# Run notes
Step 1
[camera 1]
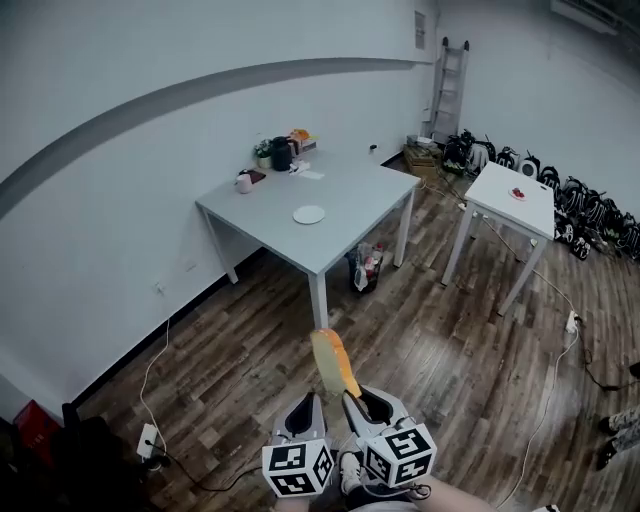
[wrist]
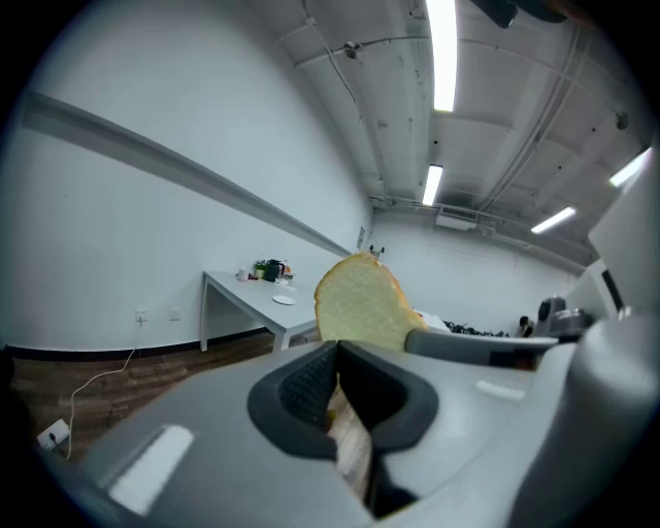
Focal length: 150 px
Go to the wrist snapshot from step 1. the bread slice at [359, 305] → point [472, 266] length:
4.7 m.
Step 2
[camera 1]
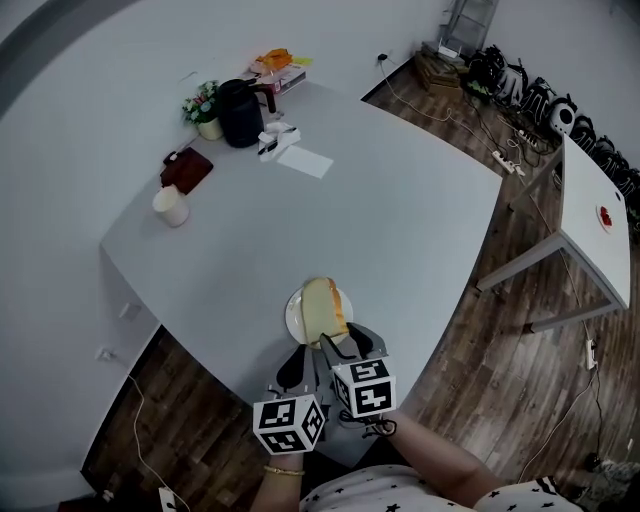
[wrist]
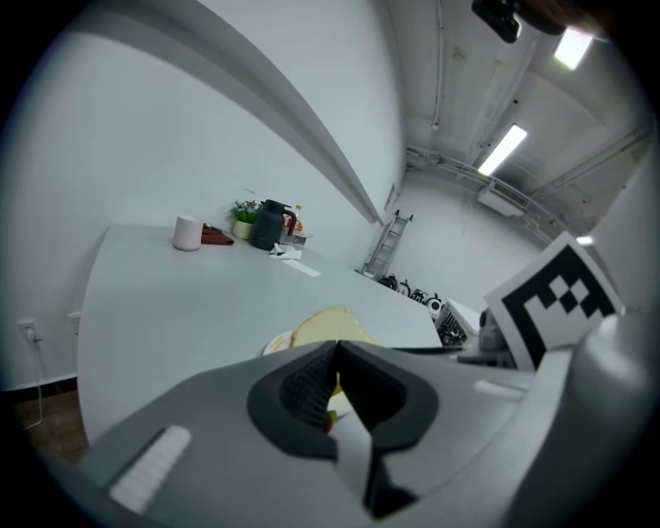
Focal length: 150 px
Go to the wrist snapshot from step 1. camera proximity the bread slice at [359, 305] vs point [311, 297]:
The bread slice at [359, 305].
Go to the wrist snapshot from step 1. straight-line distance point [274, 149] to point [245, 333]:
1.9 m.
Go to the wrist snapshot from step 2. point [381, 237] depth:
3.4 m.
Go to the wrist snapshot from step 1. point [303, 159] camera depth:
1.5 m.
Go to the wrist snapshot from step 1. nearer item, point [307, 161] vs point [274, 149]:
Point [274, 149].
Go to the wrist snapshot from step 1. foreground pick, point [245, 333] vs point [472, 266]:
Point [245, 333].
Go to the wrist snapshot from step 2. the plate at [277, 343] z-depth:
0.2 m.
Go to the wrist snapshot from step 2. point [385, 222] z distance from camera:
3.3 m.
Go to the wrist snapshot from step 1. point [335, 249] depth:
3.0 m.
